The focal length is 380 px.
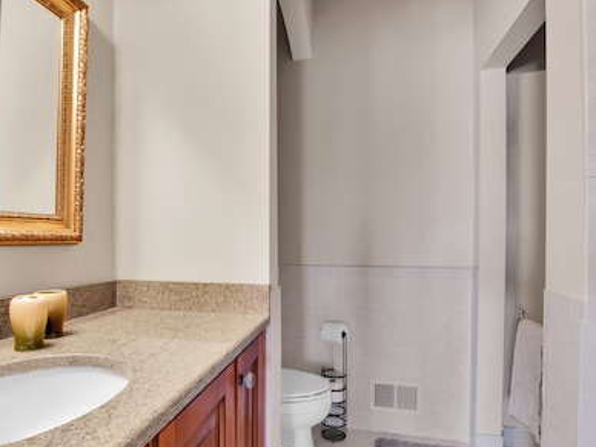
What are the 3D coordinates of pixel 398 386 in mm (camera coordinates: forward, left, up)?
(2265, -573, -959)

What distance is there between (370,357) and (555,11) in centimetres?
180

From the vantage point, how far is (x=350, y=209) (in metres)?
2.38

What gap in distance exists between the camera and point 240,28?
1.29 m

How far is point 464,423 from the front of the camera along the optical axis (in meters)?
2.20

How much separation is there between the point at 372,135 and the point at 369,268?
0.79 meters

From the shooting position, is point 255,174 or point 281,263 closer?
point 255,174

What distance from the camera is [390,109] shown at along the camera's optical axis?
236 cm

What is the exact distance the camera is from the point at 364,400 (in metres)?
2.28

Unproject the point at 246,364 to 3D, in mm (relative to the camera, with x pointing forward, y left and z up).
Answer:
(1018, 146, -390)

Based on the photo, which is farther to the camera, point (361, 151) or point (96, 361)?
point (361, 151)

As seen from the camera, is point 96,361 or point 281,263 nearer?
point 96,361

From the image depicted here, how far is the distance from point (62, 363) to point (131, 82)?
101 cm

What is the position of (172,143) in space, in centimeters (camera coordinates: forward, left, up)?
(131, 45, 28)

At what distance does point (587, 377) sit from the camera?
3.84ft

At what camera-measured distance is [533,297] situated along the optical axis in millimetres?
2190

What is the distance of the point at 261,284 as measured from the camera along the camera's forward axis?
124 centimetres

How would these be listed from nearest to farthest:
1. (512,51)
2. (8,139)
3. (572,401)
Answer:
(8,139) → (572,401) → (512,51)

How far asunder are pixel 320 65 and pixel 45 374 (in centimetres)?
224

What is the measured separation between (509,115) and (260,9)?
161 centimetres

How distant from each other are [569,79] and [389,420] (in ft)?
6.20

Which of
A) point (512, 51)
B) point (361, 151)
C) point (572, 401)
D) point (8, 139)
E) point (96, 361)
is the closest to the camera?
point (96, 361)

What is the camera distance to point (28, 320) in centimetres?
79
